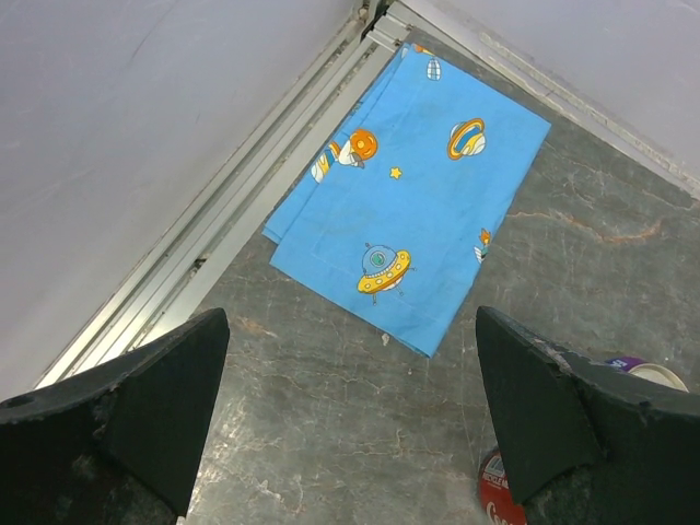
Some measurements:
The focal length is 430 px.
Tell me how far into the scene the red can located at x=498, y=487 sits, measured from the camera. (Unit: meters) -> 0.321 m
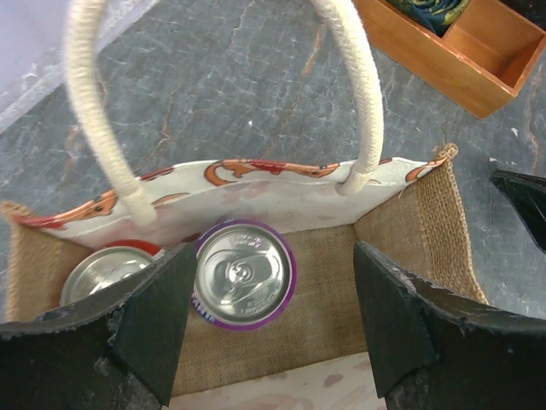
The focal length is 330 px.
Tell me how far into the scene the purple-rimmed can located at x=245, y=273 sits, measured from the camera. (Unit: meters) -> 0.180 m
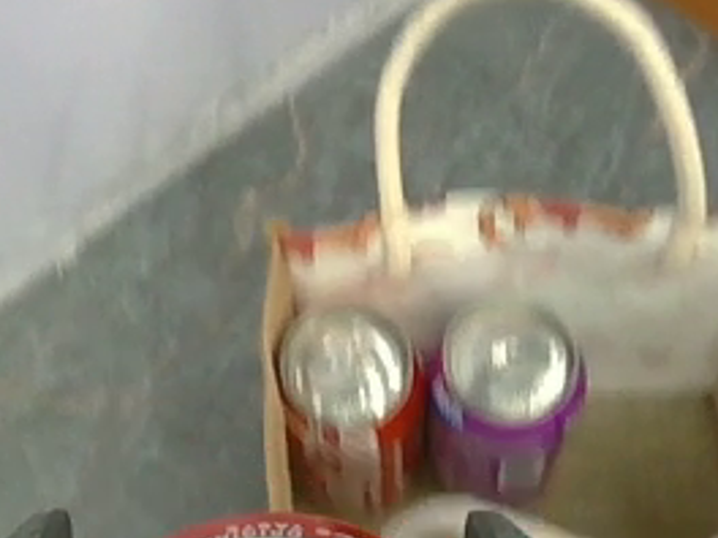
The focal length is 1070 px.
Tell me how far into the scene the purple can located at x=507, y=368 sits, measured from the camera. (Unit: meters) -> 0.427 m
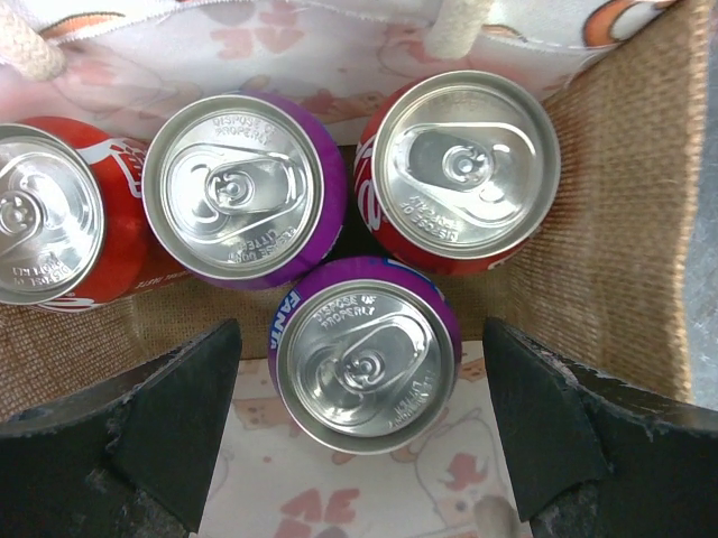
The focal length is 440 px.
Tell me how far into the scene the red can located at x=466, y=168 sits, measured from the camera. (Unit: meters) -> 0.123 m
